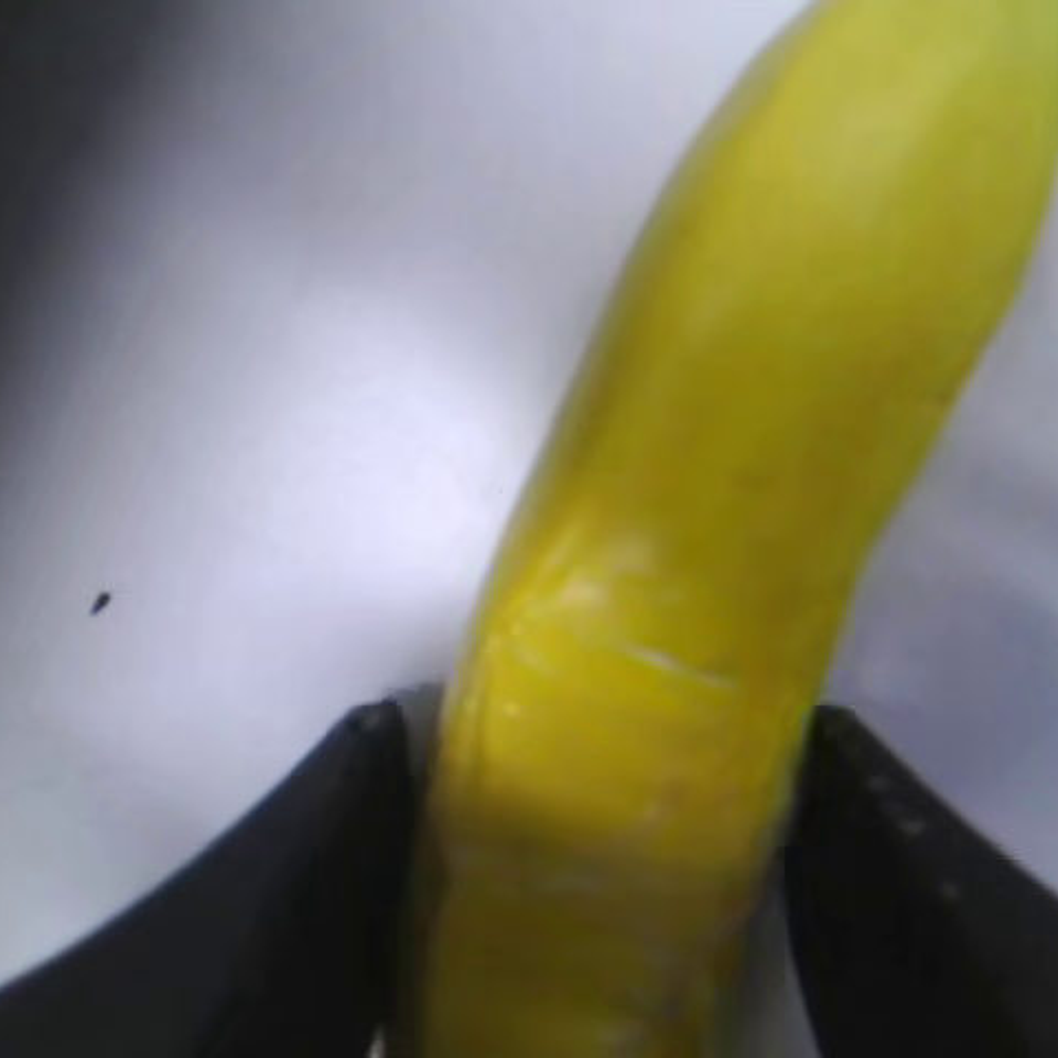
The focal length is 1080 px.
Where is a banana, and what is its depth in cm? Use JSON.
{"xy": [750, 441], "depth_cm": 10.2}
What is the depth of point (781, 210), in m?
0.101
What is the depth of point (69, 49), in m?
0.124
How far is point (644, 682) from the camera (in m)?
0.102
